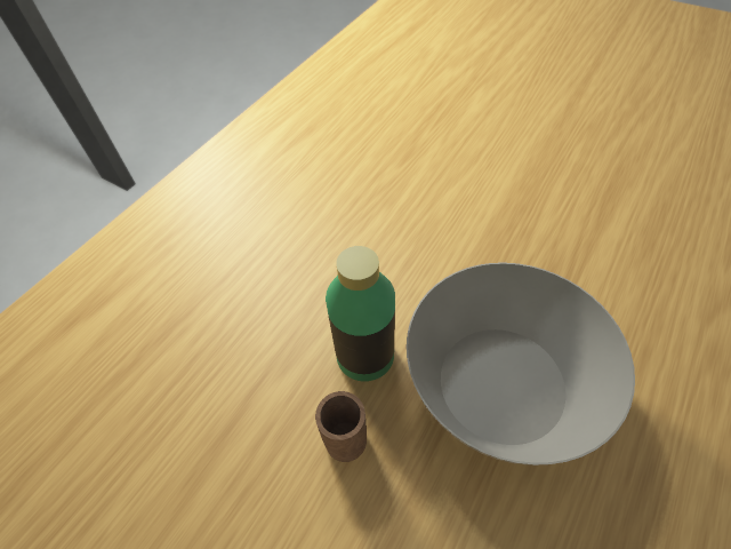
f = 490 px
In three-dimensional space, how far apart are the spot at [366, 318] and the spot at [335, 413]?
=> 3.5 inches.
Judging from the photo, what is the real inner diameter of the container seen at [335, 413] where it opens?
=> 1.2 inches.
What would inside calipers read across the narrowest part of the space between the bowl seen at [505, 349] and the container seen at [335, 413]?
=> 1.6 inches.
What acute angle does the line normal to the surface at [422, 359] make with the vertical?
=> 62 degrees.
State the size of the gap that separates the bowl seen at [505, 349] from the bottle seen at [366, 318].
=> 0.5 inches.
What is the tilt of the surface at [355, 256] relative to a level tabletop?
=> 0 degrees.
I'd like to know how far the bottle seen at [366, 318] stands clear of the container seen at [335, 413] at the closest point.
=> 1.4 inches.
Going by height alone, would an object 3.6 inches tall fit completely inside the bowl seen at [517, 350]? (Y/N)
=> N.
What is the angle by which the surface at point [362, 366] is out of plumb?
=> 0 degrees.
